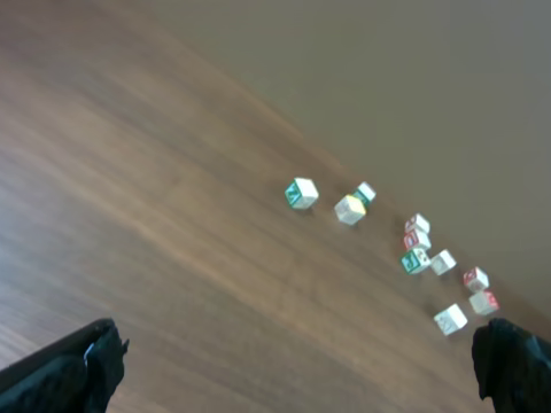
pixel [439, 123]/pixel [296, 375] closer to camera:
pixel [296, 375]
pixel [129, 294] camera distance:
31.0 centimeters
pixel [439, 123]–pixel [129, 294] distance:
52.7 centimeters
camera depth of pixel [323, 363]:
36.9 centimeters
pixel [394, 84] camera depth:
58.2 centimeters
